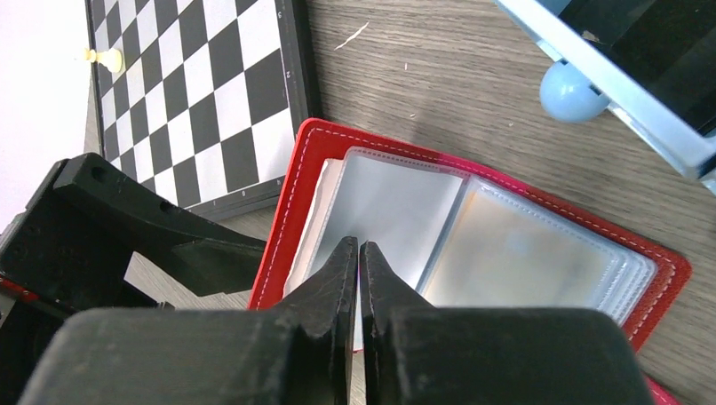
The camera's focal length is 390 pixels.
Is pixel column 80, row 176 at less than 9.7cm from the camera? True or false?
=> False
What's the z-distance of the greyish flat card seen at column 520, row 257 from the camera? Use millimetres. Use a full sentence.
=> The depth of the greyish flat card seen at column 520, row 257 is 143mm.
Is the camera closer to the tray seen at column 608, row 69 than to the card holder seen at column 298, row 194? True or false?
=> True
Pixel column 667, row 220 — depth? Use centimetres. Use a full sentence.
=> Seen from the camera, pixel column 667, row 220 lies at a depth of 12.5cm.
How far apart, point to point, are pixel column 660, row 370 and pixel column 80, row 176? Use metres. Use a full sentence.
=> The straight-line distance between pixel column 660, row 370 and pixel column 80, row 176 is 0.232m.
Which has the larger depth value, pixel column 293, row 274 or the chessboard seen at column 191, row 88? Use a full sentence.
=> In this photo, of pixel column 293, row 274 and the chessboard seen at column 191, row 88, the more distant one is the chessboard seen at column 191, row 88.
